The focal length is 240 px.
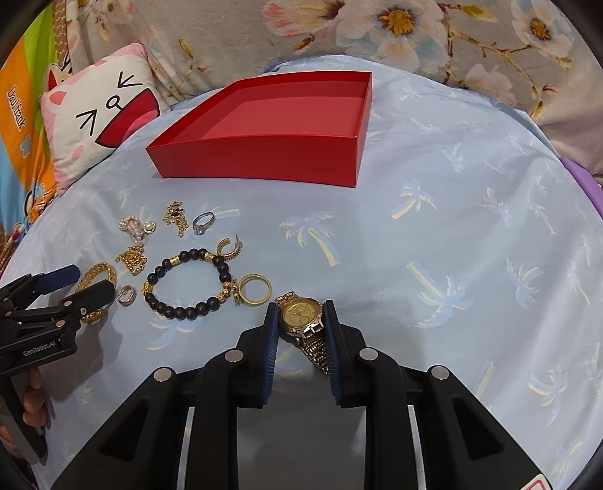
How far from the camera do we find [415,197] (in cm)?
18.4

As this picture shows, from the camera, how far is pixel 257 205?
0.20 meters

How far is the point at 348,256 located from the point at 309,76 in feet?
1.08

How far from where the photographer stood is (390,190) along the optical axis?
192mm

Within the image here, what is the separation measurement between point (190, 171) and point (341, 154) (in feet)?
0.55

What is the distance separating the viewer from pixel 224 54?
399 millimetres

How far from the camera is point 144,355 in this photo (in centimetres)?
11.5

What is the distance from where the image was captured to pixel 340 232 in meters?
0.17

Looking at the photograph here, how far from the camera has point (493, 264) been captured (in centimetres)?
13.1

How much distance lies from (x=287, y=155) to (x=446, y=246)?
0.14 metres

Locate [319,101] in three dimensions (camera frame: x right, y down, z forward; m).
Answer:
(0.029, -0.229, 0.330)

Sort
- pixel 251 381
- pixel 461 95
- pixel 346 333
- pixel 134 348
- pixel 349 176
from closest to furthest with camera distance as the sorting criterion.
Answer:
pixel 251 381 → pixel 346 333 → pixel 134 348 → pixel 349 176 → pixel 461 95

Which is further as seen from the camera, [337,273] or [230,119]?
[230,119]

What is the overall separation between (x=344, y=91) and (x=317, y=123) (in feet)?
0.36

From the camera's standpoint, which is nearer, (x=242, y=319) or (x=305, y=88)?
(x=242, y=319)

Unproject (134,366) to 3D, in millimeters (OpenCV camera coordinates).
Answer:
(-108, 77, 109)

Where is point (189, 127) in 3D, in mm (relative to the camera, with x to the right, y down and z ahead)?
(-159, -168, 282)

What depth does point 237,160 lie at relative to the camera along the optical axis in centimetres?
20.6

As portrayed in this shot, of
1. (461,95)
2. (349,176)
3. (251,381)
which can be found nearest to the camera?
(251,381)

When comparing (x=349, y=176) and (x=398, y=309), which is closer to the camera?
(x=398, y=309)

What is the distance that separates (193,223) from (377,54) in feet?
1.50

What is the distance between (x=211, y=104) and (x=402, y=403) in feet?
1.34

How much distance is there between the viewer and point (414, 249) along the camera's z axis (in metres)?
0.15
